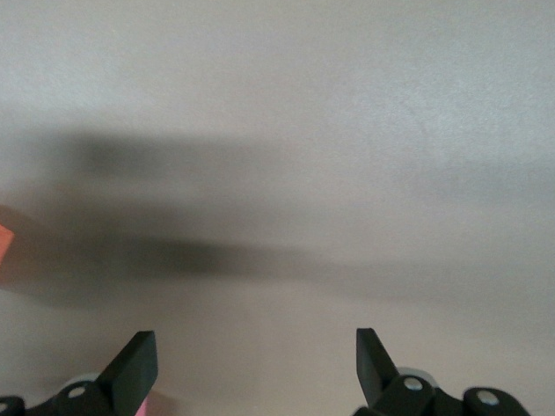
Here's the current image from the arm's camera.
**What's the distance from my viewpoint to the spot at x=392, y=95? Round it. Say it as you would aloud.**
Twenty-five centimetres.

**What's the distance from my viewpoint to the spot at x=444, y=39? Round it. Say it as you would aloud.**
Twenty-four centimetres.

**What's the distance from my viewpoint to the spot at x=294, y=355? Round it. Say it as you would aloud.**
Thirty-one centimetres.

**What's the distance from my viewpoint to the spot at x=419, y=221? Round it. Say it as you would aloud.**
Twenty-seven centimetres.

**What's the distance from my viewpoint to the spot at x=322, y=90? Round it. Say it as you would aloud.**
Twenty-six centimetres.

